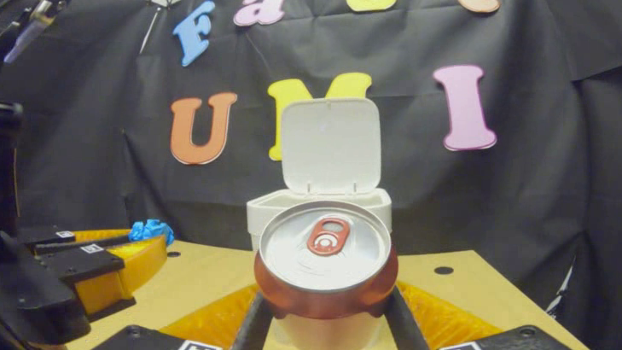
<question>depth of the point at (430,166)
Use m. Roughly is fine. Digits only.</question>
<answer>0.74</answer>
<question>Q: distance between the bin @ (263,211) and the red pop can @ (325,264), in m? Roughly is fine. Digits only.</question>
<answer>0.25</answer>
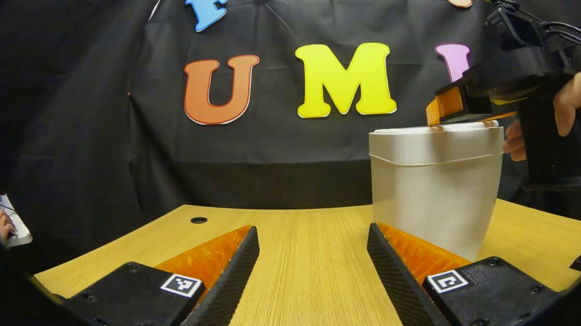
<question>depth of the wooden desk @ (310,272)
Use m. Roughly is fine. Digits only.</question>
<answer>0.37</answer>
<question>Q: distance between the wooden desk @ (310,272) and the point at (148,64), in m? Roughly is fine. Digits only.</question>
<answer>0.93</answer>
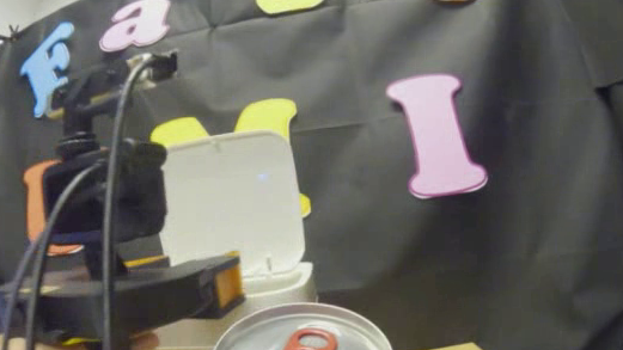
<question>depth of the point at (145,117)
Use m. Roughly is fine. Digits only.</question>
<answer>0.89</answer>
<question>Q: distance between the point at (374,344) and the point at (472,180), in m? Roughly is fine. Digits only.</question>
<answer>0.69</answer>
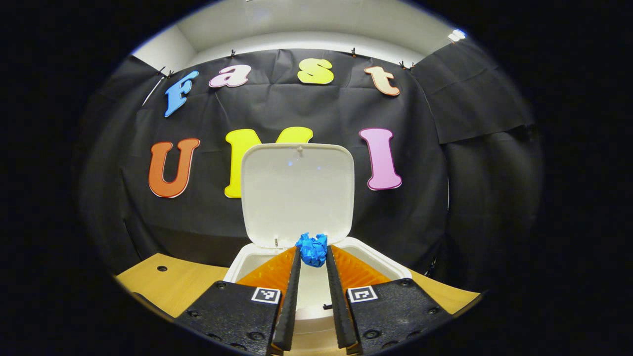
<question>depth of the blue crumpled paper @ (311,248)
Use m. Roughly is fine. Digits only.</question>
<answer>0.14</answer>
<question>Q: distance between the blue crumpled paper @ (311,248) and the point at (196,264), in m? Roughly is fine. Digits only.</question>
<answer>0.61</answer>
